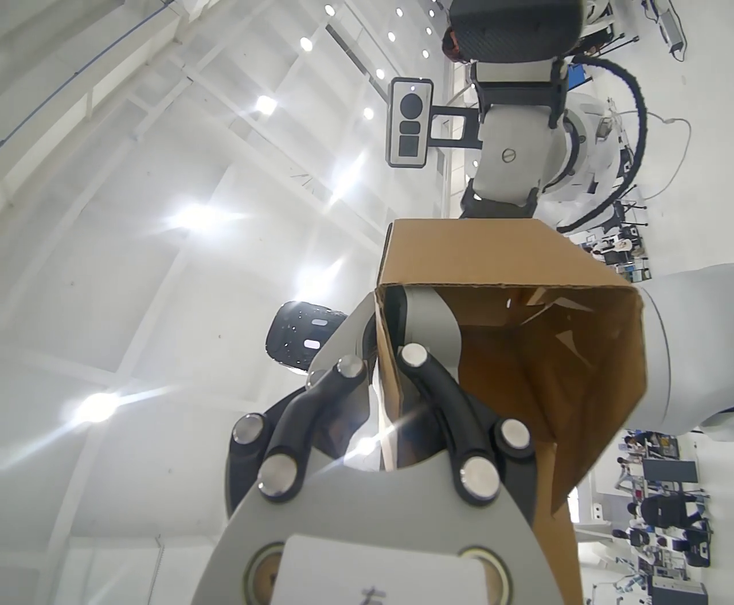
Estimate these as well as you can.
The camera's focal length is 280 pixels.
1. In this photo, does point <139, 134> lie less than 4.9 meters from the point the shot was taken from?
Yes.
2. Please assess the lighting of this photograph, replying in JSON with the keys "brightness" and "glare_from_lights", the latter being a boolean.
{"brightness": "bright", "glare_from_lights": true}
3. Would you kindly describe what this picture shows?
A two-fingered gripper holds the edge of an open brown cardboard box in a bright, white indoor space, with robotic equipment nearby and the scene appearing turned on its side.
4. From the camera's point of view, is the carton at <486, 258> more than 0.19 meters away?
No.
5. what is distance between point <350, 116> and the carton at <486, 258>
5.47 meters.
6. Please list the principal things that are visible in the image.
A gripper, an open cardboard box, white and black robotic equipment, a black cable, ceiling lights, and people and furniture in the background are visible.
